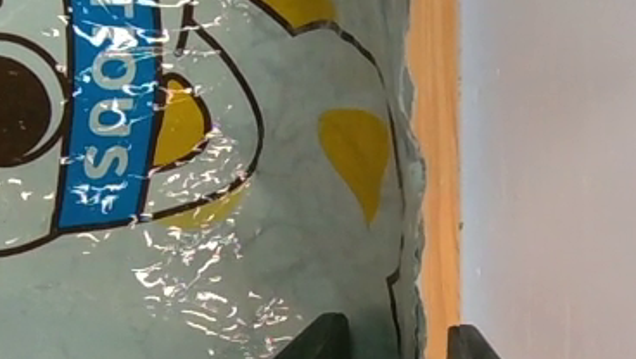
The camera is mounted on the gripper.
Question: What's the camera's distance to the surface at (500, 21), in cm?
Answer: 63.3 cm.

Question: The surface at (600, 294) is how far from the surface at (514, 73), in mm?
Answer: Roughly 199 mm in a straight line.

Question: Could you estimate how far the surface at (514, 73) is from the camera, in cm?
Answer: The surface at (514, 73) sits about 62.0 cm away.

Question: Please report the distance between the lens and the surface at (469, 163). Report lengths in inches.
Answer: It's about 25.1 in away.

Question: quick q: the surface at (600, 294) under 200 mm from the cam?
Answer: no

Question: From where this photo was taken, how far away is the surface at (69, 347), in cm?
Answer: Looks like 15.8 cm.

